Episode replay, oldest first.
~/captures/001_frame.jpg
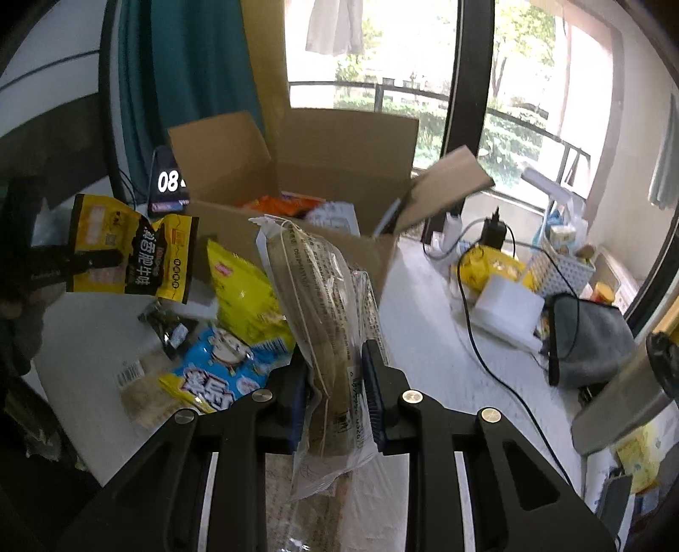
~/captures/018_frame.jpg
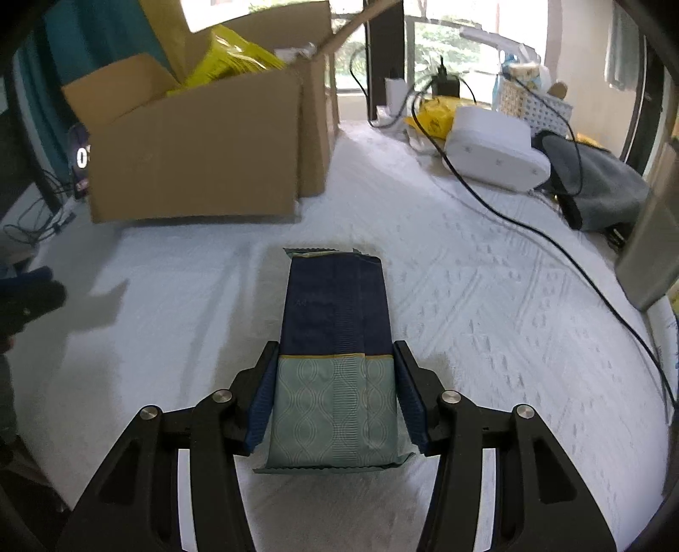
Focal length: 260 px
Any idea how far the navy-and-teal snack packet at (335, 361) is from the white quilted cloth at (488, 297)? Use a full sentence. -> The navy-and-teal snack packet at (335, 361) and the white quilted cloth at (488, 297) are 119 millimeters apart.
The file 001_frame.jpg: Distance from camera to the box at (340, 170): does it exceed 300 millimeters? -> yes
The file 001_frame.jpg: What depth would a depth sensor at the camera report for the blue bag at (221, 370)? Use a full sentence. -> The camera sees the blue bag at (221, 370) at a depth of 226 millimeters.
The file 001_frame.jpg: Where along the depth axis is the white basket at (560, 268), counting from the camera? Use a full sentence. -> Along the camera's viewing axis, the white basket at (560, 268) is 290 millimeters out.
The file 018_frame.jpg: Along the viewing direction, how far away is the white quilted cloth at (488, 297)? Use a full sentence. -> The white quilted cloth at (488, 297) is at a depth of 157 millimeters.
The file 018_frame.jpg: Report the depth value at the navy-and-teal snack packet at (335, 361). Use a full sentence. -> Measured from the camera, the navy-and-teal snack packet at (335, 361) is 105 millimeters away.
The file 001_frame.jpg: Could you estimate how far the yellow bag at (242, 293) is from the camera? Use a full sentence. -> The estimated depth of the yellow bag at (242, 293) from the camera is 230 millimeters.
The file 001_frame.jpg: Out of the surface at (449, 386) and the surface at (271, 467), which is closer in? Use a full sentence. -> Of the surface at (449, 386) and the surface at (271, 467), the shallower in depth is the surface at (271, 467).
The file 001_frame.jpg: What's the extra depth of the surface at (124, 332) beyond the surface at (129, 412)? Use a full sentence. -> Measured from the camera, the surface at (124, 332) sits behind the surface at (129, 412) by 103 millimeters.
